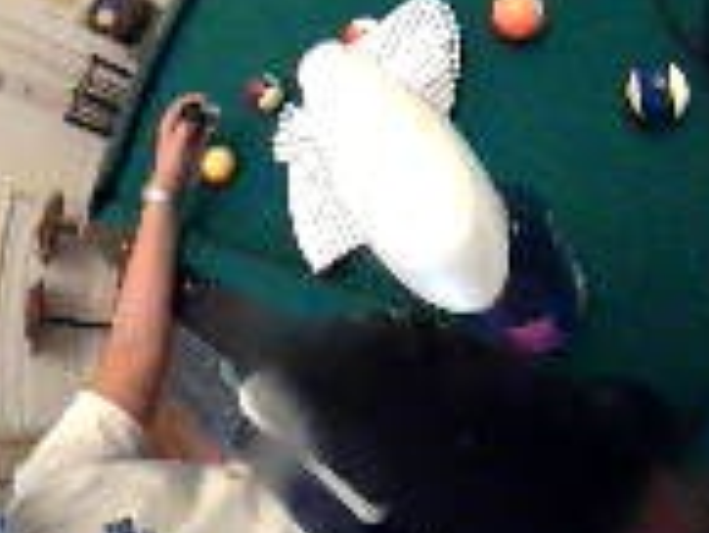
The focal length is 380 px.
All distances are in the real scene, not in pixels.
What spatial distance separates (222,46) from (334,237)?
59.3 centimetres

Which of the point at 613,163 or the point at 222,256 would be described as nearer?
the point at 613,163

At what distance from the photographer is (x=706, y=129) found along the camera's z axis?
0.232 metres

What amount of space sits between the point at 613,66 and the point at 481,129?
15.0 centimetres

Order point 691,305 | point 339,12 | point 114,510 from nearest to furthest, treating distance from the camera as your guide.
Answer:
point 691,305, point 114,510, point 339,12

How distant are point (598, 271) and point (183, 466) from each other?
58.9 cm

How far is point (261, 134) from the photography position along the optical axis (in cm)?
57.3

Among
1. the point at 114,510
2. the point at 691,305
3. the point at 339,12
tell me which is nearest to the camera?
the point at 691,305

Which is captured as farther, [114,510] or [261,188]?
[261,188]

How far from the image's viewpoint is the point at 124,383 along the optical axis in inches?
20.58

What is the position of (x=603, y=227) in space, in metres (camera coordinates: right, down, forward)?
(0.211, -0.029, 0.282)

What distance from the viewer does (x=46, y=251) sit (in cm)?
185.4

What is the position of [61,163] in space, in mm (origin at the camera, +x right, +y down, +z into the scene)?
(-2022, -652, 2128)

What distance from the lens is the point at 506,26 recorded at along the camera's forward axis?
32.5cm

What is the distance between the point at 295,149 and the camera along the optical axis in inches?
19.10

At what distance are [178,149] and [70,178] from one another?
2407 millimetres

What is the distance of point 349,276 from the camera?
0.428 meters

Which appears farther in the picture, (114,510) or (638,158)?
(114,510)

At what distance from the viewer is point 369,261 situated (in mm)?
417

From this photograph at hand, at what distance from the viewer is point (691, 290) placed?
0.765ft

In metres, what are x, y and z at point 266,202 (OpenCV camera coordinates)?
(-0.128, -0.091, 0.537)

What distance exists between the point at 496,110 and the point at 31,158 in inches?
111.62

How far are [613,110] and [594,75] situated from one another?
4.3 cm
